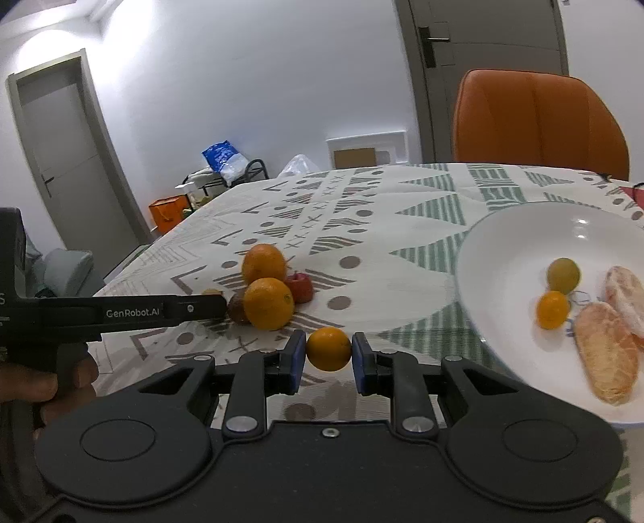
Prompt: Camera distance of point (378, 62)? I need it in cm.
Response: ~131.8 cm

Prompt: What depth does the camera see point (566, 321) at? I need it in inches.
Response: ~6.1 in

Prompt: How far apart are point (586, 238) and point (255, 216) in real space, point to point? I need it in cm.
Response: ~39.9 cm

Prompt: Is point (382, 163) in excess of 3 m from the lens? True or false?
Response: false

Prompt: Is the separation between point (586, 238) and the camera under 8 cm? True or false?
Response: false

